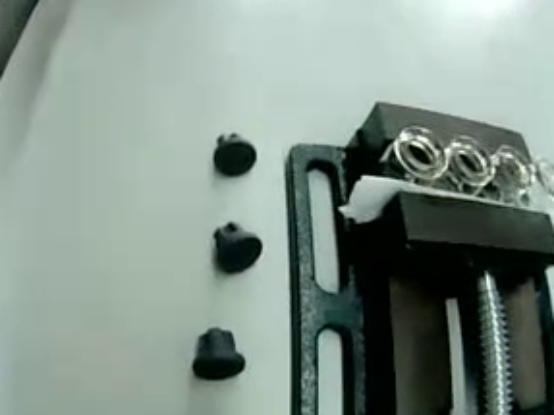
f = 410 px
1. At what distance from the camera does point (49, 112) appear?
185 millimetres
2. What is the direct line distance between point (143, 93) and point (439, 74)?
183 millimetres
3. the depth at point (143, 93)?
198 millimetres
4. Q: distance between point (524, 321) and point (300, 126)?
136 millimetres
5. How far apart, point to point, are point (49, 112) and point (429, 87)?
218 millimetres
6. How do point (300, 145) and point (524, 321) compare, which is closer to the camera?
Point (524, 321)
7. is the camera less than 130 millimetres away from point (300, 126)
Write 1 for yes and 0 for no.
0
